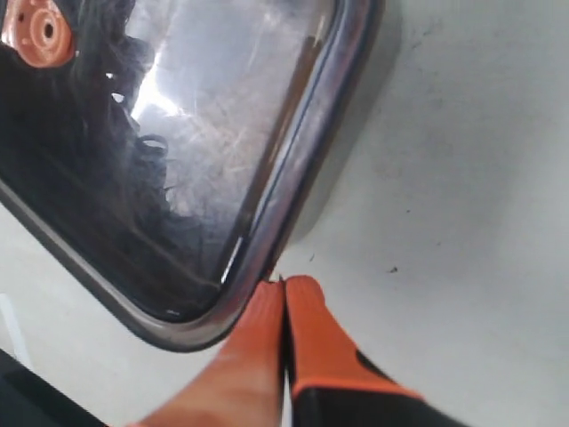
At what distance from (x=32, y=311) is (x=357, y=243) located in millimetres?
287

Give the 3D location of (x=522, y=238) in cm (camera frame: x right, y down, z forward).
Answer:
(8.7, 1.5, 16.1)

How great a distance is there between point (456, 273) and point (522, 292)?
2.3 cm

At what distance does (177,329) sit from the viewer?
15.6 cm

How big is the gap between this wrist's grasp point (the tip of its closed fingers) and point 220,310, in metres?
0.036

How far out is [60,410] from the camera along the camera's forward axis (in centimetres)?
34.1

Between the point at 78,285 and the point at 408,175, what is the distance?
24.7cm

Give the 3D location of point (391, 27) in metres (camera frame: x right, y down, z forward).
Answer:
(0.043, -0.067, 0.174)

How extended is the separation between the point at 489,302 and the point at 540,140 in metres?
0.063

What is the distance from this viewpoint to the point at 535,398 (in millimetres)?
166

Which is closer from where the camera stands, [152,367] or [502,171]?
[502,171]

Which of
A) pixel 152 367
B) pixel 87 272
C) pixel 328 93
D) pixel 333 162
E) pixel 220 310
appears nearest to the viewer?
pixel 328 93

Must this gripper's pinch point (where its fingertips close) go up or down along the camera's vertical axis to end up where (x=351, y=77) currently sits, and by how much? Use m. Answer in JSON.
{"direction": "up", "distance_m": 0.066}

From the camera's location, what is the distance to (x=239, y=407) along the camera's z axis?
6.4 centimetres

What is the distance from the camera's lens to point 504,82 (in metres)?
0.157

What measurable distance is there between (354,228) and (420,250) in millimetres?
30

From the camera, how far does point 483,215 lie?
6.56 inches

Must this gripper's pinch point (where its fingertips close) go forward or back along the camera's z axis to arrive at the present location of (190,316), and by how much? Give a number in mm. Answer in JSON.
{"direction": "forward", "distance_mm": 36}

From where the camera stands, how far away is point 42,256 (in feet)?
1.089

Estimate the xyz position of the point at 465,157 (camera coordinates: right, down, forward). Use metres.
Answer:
(0.069, -0.015, 0.167)

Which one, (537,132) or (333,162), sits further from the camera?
(333,162)

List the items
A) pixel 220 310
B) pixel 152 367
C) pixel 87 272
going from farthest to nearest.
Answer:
pixel 152 367
pixel 87 272
pixel 220 310

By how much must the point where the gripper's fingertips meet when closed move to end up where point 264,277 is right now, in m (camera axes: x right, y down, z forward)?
(-0.008, -0.008, 0.019)

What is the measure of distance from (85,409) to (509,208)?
318 millimetres

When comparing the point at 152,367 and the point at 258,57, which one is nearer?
the point at 258,57

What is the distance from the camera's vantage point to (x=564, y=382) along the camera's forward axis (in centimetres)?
16.0

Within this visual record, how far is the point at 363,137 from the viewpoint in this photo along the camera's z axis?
187mm
